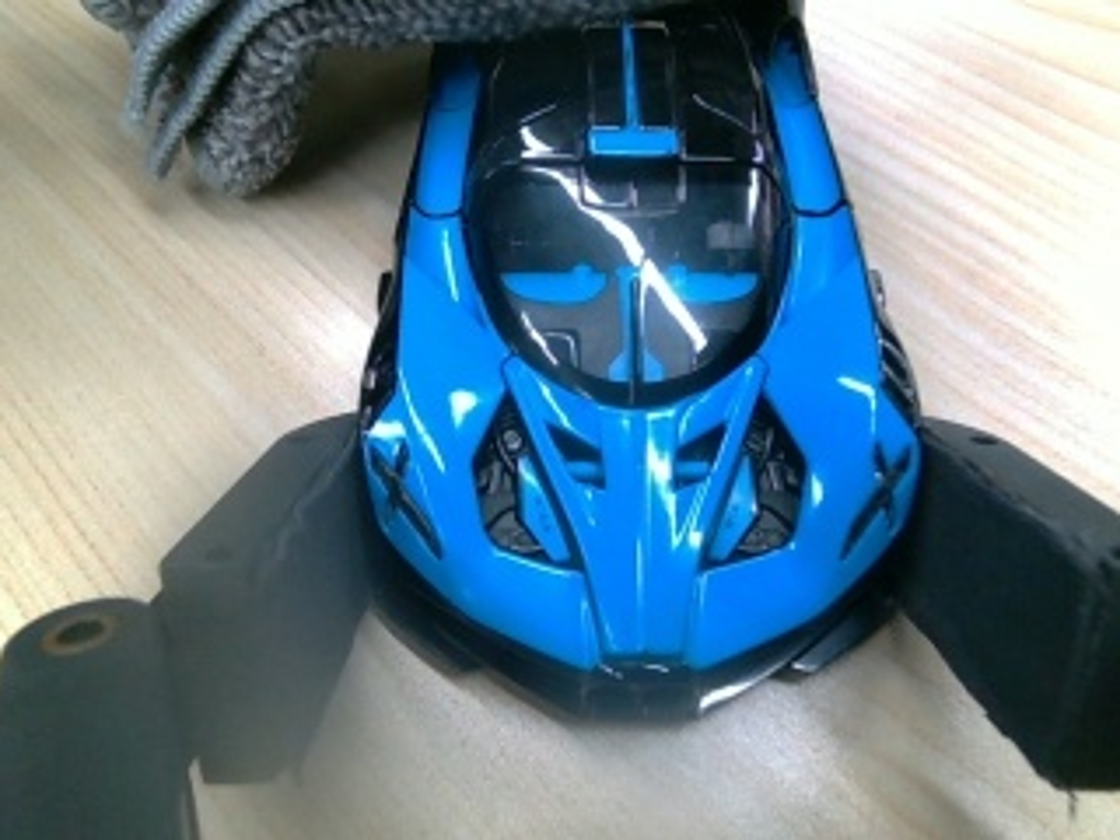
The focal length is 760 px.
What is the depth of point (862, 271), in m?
0.100
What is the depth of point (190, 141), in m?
0.132
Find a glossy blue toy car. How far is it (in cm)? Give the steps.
Position in the image: (642, 404)
Opposite edges: (363, 399), (891, 335)
Apparent size = √((891 - 363)² + (399 - 335)²) = 532 px
True size ≈ 6.6 cm
Distance = focal length · true size / apparent size = 760 · 6.6 / 532 = 9.4 cm
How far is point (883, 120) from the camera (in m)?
0.150
